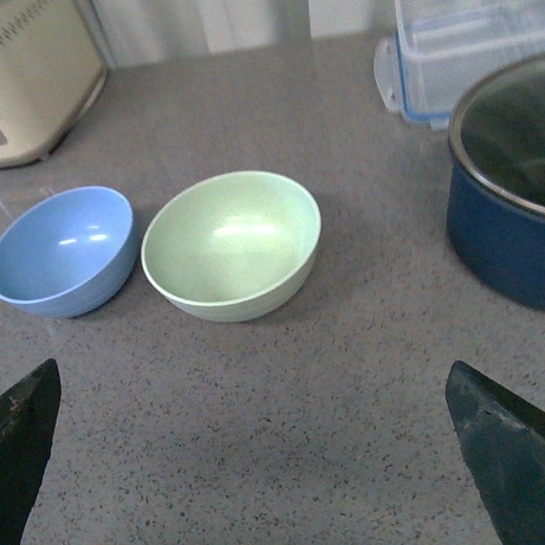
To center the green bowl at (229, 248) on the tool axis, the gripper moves 1 centimeter right and 12 centimeters down.
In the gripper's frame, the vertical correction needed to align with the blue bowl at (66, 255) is 14 centimeters down.
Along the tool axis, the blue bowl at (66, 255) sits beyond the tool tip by 31 centimeters.
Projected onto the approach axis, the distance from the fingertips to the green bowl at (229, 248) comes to 28 centimeters.
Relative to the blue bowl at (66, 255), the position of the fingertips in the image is lower.
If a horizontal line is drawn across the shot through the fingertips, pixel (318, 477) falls below it.
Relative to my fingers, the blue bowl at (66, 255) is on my left.
